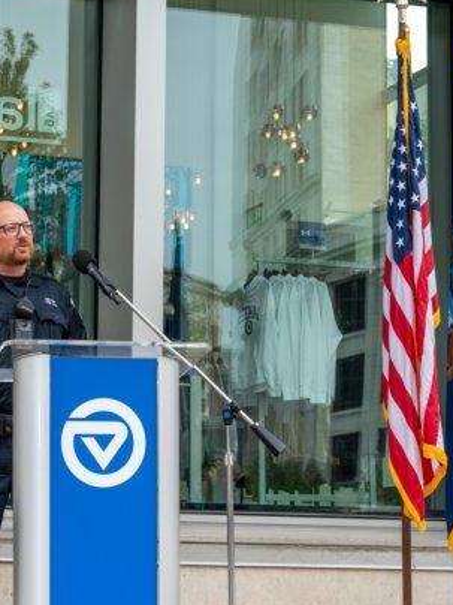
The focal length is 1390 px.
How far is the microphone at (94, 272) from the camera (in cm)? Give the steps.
Edge pixels: (75, 252), (120, 303)
Real size across the view ≈ 29.1 cm
Apparent size = √((120 − 75)² + (303 − 252)²) = 68 px
Depth = focal length × real size / apparent size = 1390 × 29.1 / 68 = 594.8 cm
